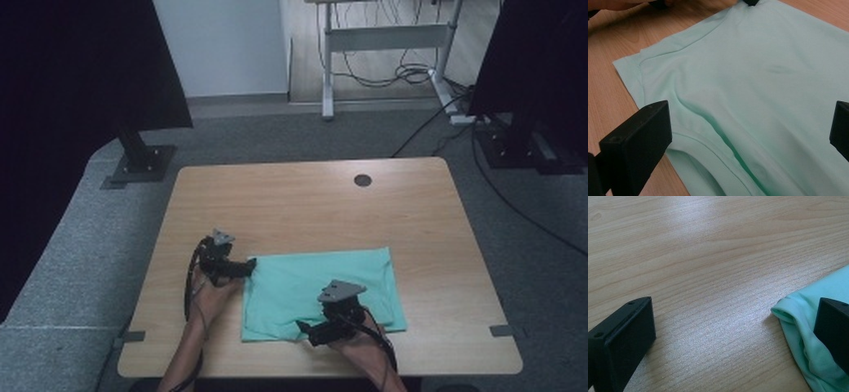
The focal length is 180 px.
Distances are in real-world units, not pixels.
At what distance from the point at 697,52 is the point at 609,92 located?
92 mm

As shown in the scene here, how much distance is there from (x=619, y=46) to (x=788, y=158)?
0.708 feet

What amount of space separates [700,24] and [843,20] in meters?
0.165

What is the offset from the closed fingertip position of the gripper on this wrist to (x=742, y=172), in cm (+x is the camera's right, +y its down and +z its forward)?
(-0.3, 4.2, 0.5)

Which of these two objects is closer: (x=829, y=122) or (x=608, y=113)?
(x=829, y=122)

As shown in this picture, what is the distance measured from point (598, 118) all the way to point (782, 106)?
156 millimetres

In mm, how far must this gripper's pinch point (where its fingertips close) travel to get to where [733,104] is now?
37

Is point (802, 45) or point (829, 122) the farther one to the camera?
point (802, 45)

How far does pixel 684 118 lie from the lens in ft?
0.483

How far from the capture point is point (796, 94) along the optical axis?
0.142m

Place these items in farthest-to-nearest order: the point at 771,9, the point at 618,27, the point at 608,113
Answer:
the point at 618,27 → the point at 771,9 → the point at 608,113

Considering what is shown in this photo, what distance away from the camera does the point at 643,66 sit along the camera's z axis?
18.1 cm

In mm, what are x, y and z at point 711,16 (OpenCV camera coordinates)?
(-8, -99, 217)

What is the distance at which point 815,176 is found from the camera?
0.347ft

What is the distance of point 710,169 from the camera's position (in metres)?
0.120

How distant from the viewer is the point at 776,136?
125 millimetres

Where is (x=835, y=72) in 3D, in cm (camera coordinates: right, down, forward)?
(10.4, -2.3, 14.9)

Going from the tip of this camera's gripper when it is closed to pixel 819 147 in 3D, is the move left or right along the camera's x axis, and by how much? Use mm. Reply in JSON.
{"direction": "right", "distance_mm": 50}

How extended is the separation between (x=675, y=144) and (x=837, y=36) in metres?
0.190

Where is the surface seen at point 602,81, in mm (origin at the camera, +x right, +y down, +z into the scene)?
(-115, -16, 187)

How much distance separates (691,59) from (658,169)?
4.22 inches

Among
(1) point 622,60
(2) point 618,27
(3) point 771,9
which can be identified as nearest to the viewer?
(1) point 622,60

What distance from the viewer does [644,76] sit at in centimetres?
17.5

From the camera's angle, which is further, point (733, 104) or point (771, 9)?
point (771, 9)

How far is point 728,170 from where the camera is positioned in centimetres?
11.8

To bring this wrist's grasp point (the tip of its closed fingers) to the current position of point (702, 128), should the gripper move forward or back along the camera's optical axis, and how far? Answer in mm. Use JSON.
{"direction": "forward", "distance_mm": 28}

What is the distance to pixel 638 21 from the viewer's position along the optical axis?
244 millimetres
